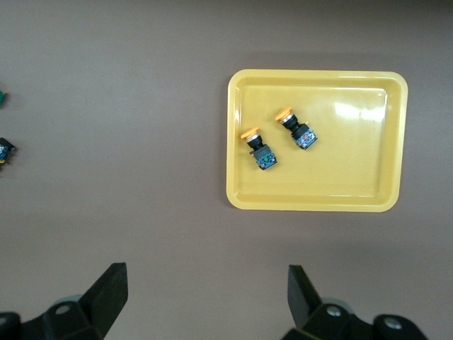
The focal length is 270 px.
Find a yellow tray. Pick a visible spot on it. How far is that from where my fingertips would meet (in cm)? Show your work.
Where the fingertips would meet: pixel (210, 270), depth ≈ 16.4 cm
Yellow tray: pixel (368, 191), depth ≈ 55.6 cm
Ahead = object depth - fingertip depth = 55.6 - 16.4 = 39.2 cm
Right of the fingertips ≈ 29.7 cm
Down from the fingertips ≈ -1.8 cm
Total distance = sqrt(ahead^2 + right^2 + down^2) = sqrt(39.2^2 + 29.7^2 + (-1.8)^2) = 49.2 cm
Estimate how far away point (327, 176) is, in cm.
55.4
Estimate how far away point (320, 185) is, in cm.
55.6
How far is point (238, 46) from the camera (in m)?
0.53
